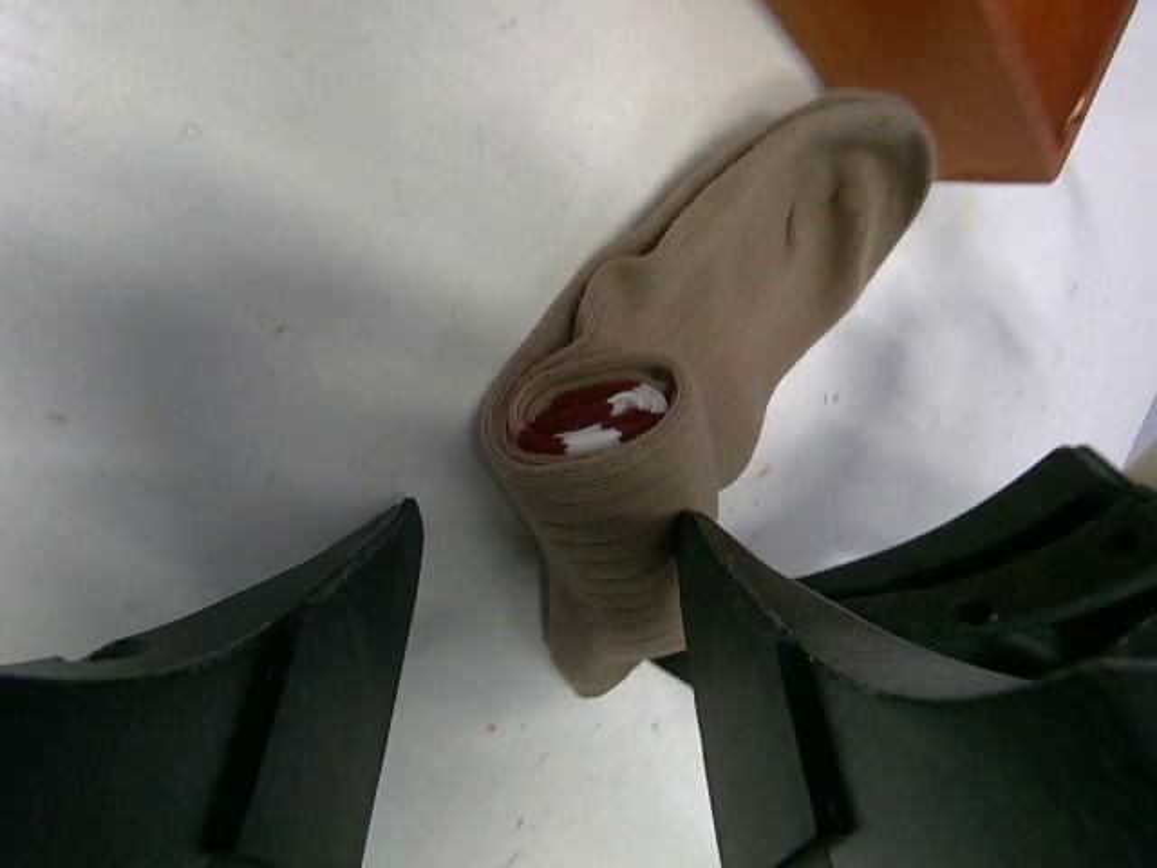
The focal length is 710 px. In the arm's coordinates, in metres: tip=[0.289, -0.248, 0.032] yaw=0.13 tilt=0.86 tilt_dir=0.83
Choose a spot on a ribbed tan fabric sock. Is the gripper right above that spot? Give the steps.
Ribbed tan fabric sock: at (724, 344)
Spot straight below the gripper: (547, 522)
Offset right in the image: about 0.071 m
Offset up in the image: about 0.025 m
Image right, in the arm's axes = (cos(yaw), sin(yaw)) = (cos(0.13), sin(0.13)) = (0.992, 0.130)
Image up, in the arm's axes = (-sin(yaw), cos(yaw)) = (-0.130, 0.992)
Move = offset right * image right + offset up * image up = 0.071 * (0.992, 0.130) + 0.025 * (-0.130, 0.992) = (0.067, 0.034) m
Goal = tip + move = (0.289, -0.248) + (0.067, 0.034) = (0.356, -0.214) m
Distance to move = sqrt(0.067^2 + 0.034^2) = 0.075 m
Lined up (within 0.02 m)? 0.075 >= 0.02, so no
